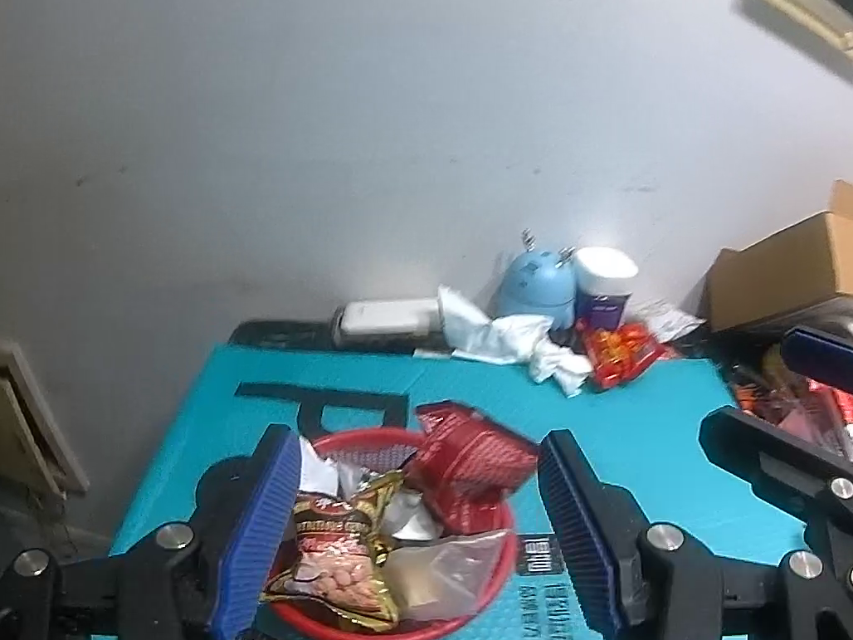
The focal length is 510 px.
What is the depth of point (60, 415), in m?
0.744
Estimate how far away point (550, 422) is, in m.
0.466
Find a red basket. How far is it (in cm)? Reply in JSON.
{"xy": [382, 439], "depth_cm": 37.9}
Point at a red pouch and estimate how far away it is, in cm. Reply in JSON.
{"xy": [469, 461], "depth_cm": 28.9}
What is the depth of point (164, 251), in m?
0.583
